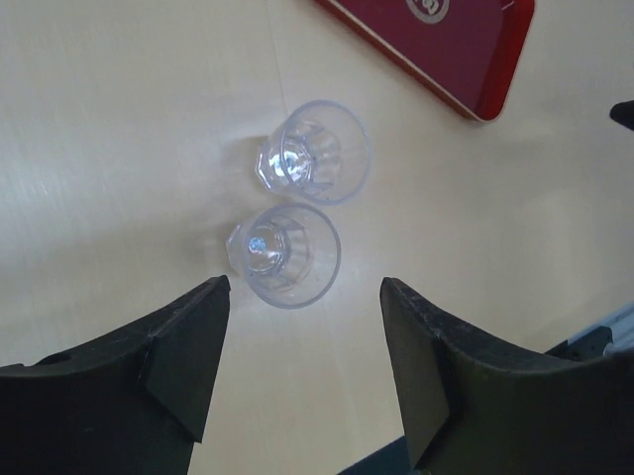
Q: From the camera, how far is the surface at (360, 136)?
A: About 12.6 in
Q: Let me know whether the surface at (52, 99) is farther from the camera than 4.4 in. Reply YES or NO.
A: YES
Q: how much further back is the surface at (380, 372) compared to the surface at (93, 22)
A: About 4.8 in
